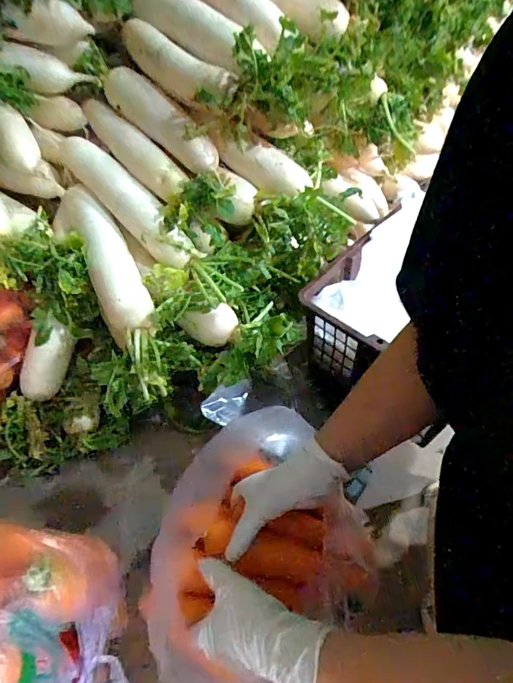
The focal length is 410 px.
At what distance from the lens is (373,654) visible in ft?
1.00

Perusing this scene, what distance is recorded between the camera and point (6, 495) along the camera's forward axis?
25.74 inches

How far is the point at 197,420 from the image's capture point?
0.72 metres

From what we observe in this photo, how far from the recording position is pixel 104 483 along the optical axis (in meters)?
0.67

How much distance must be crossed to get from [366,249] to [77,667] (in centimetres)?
68.4

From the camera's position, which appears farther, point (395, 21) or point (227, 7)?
point (395, 21)

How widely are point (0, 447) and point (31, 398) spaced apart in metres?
0.10

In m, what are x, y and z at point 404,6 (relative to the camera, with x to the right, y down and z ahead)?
(0.281, -0.639, 0.779)

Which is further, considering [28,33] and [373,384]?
[28,33]

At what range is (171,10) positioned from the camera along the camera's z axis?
1.987 ft

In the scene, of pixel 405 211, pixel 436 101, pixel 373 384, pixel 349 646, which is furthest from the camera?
pixel 436 101

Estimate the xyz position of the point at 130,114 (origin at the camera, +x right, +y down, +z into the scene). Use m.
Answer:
(-0.190, -0.342, 0.615)

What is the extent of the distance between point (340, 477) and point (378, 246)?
1.427 feet

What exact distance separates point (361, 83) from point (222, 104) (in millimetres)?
323

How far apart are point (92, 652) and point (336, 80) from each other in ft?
2.48

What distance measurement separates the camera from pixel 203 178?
56.5 centimetres

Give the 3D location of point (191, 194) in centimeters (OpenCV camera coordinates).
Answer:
(-9.1, -20.6, 57.4)

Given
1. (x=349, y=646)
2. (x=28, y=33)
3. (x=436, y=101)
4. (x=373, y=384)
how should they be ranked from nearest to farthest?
1. (x=349, y=646)
2. (x=373, y=384)
3. (x=28, y=33)
4. (x=436, y=101)

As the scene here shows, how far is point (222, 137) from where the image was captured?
1.904 ft

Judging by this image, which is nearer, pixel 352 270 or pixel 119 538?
pixel 119 538

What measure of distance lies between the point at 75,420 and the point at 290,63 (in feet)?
2.03

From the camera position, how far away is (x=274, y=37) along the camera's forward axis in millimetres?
674

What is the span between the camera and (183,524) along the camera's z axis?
0.50 m
